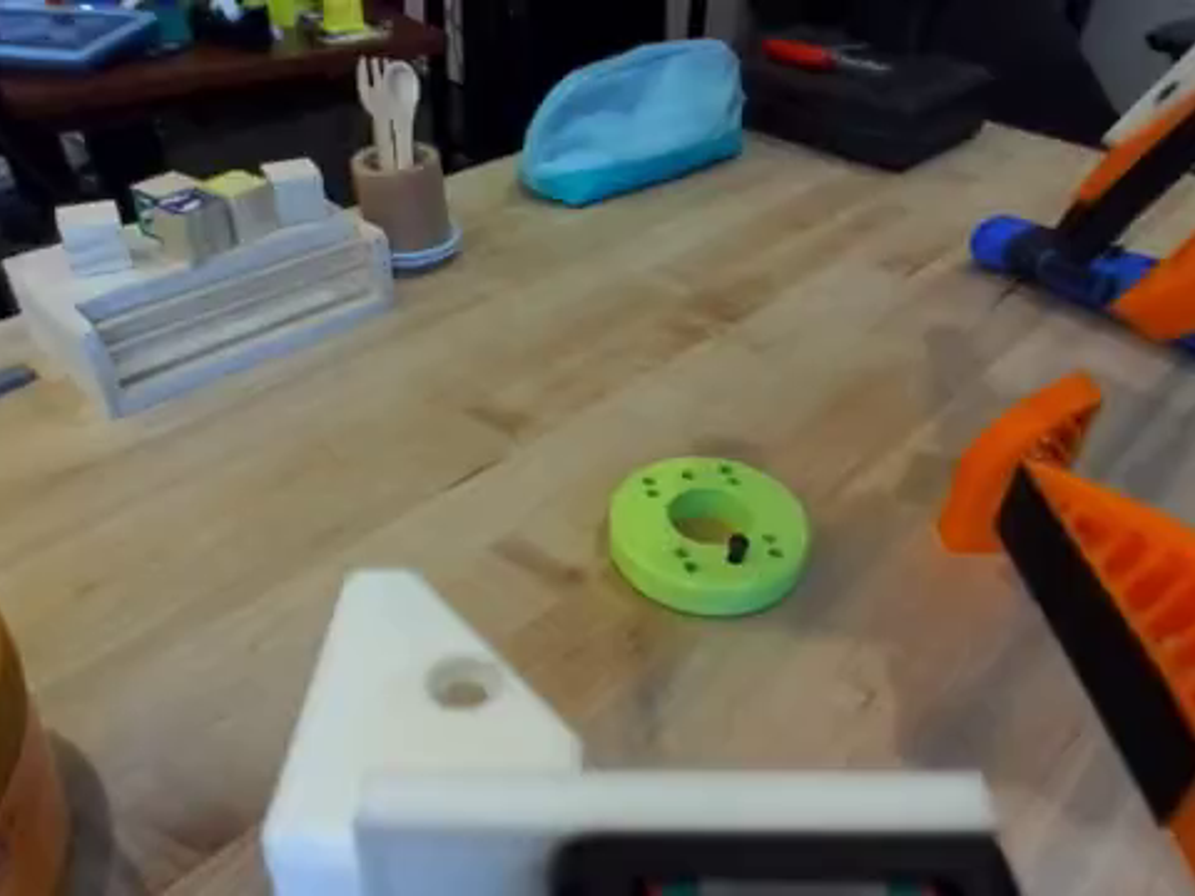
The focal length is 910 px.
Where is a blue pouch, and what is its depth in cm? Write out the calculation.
Position in the image: (641, 115)
Opposite edges: (611, 59), (649, 185)
Apparent span = √((649 - 611)² + (185 - 59)²) = 132 px
Real span ≈ 9.9 cm
Depth = focal length · real span / apparent span = 910 · 9.9 / 132 = 68.2 cm
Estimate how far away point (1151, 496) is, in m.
0.452
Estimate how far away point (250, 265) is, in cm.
52.6
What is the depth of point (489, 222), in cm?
68.7
